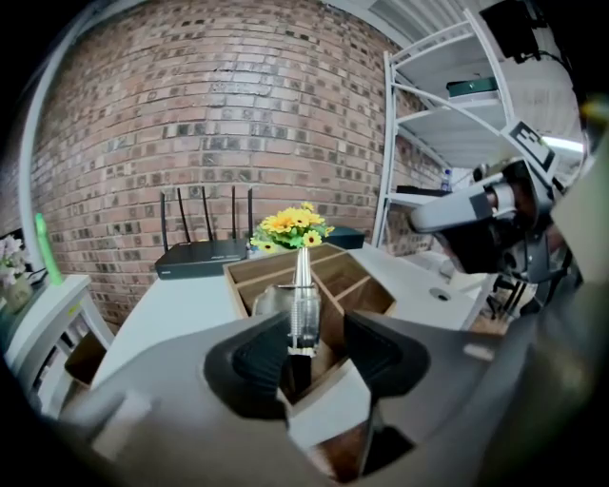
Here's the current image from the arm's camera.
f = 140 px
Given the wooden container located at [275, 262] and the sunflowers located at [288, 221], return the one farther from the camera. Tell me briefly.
The sunflowers, I'd say.
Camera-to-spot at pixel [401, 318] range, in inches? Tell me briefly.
Close to 9 inches.
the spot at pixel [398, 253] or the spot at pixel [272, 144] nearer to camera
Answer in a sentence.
Pretty sure it's the spot at pixel [272, 144].
